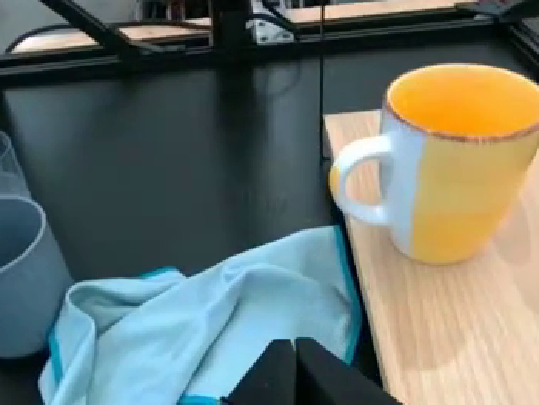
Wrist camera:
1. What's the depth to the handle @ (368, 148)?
27.6 cm.
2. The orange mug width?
9.1 cm.
